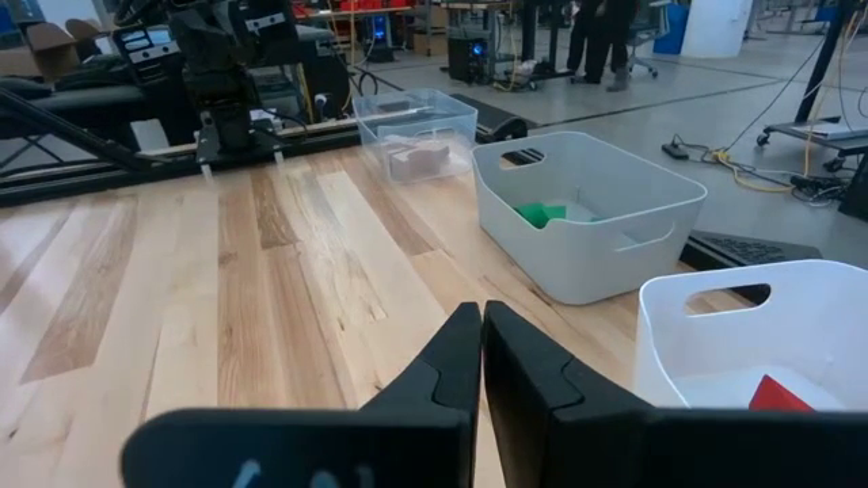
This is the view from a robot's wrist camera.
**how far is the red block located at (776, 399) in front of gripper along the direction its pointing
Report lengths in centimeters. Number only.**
9.2

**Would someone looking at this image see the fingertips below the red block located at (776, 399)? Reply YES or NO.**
NO

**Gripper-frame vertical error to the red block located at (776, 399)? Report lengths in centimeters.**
10.4 down

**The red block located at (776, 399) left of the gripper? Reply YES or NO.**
NO

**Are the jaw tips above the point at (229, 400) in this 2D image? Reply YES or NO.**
YES

